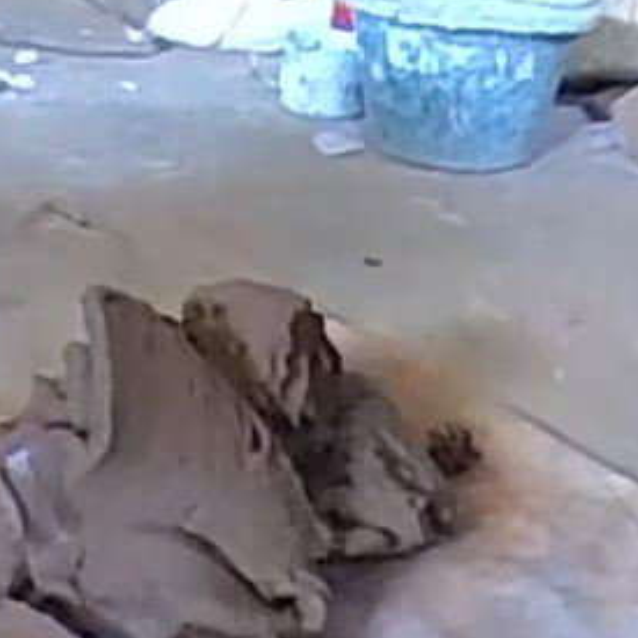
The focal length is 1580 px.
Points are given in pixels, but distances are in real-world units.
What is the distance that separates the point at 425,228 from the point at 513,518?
0.475m

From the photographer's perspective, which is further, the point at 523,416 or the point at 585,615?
the point at 523,416

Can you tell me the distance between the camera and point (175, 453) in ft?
2.369

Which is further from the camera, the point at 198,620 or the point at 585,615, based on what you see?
the point at 585,615

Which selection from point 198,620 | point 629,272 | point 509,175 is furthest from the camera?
point 509,175

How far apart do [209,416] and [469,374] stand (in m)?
0.351

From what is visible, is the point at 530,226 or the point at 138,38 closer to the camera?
the point at 530,226

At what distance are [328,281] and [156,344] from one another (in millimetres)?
437

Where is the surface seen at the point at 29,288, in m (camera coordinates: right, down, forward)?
(-0.199, -0.021, 1.086)

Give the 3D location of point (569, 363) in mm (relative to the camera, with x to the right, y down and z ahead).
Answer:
(175, 31, 1099)

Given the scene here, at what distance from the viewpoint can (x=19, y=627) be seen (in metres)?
0.695

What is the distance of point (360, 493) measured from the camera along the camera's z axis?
0.803 meters

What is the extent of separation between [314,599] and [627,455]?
325mm

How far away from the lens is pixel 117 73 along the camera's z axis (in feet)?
5.631

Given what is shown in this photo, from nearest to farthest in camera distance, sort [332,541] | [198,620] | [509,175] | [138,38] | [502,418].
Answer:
[198,620], [332,541], [502,418], [509,175], [138,38]

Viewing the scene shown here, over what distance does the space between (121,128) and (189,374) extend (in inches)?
31.98

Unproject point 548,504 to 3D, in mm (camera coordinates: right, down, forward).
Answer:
(131, 106, 901)

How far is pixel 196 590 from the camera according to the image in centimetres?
70.2

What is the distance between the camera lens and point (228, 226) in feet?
4.131

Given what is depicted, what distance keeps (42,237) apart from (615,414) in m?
0.450

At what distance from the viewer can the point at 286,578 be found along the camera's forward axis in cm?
72.5

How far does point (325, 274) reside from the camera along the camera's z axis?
117.8 centimetres

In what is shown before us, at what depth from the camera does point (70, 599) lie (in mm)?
726
